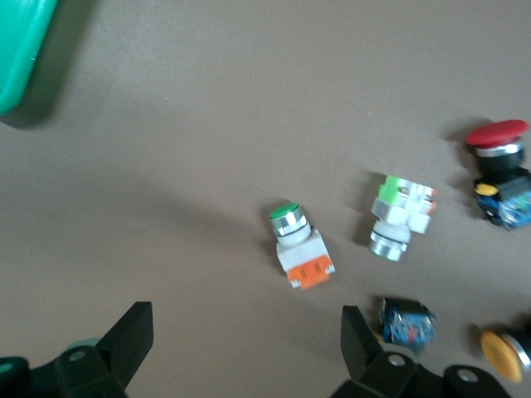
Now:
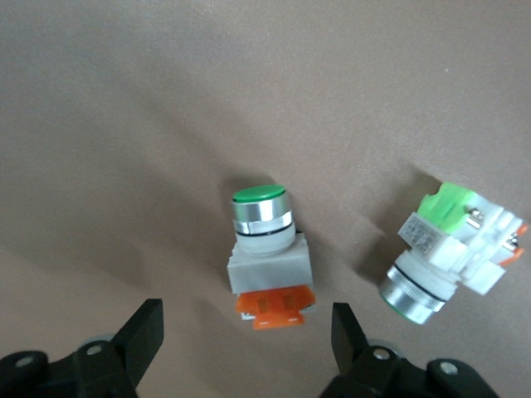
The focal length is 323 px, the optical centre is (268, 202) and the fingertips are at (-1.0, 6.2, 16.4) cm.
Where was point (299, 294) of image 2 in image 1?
[322, 261]
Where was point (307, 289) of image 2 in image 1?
[326, 257]
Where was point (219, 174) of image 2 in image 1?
[255, 205]
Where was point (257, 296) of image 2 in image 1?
[298, 269]
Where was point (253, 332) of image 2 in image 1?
[302, 291]
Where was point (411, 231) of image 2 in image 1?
[376, 209]
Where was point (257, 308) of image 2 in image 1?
[300, 276]
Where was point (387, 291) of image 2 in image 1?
[373, 247]
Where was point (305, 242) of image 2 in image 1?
[317, 231]
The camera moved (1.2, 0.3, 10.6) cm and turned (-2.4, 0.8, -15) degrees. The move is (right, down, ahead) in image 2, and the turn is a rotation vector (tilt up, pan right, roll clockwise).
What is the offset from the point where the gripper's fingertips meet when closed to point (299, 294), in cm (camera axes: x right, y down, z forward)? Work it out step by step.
Same point in image 1: (322, 261)
Lens distortion: small
With the camera's turn undone = (322, 261) rotated by (2.4, -0.8, 15) degrees = (302, 258)
Disparity in y = 258 - 294 = -36 px
Pixels from centre = 258 - 202 = 56 px
Depth = (focal length × move down - pixels from centre × move ahead) / disparity = (323 × 0.3 - 56 × 10.6) / (-36) = (96.9 - 593.6) / (-36) = -496.7 / (-36) = 13.8 cm
Right of the camera = (x - centre x) × depth / focal length = (299 - 268) × 13.8 / 323 = 1.3 cm
Down from the camera = (y - centre y) × depth / focal length = (294 - 202) × 13.8 / 323 = 3.9 cm
Offset = (right, down, depth) - fingertips = (1.3, 3.9, 13.8) - (-1.0, 6.2, 16.4) = (2.3, -2.3, -2.6) cm
Is that point where the fingertips would close? no
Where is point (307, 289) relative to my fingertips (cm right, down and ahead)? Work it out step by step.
Same point in image 1: (326, 257)
Lens distortion: small
With the camera's turn undone = (326, 257) rotated by (2.4, -0.8, 15) degrees = (307, 256)
Disparity in y = 256 - 289 = -33 px
Pixels from centre = 256 - 202 = 54 px
Depth = (focal length × move down - pixels from centre × move ahead) / disparity = (323 × 0.3 - 54 × 10.6) / (-33) = (96.9 - 572.4) / (-33) = -475.5 / (-33) = 14.4 cm
Right of the camera = (x - centre x) × depth / focal length = (307 - 268) × 14.4 / 323 = 1.7 cm
Down from the camera = (y - centre y) × depth / focal length = (289 - 202) × 14.4 / 323 = 3.9 cm
Offset = (right, down, depth) - fingertips = (1.7, 3.9, 14.4) - (-1.0, 6.2, 16.4) = (2.7, -2.3, -2.0) cm
Is that point where the fingertips would close? no
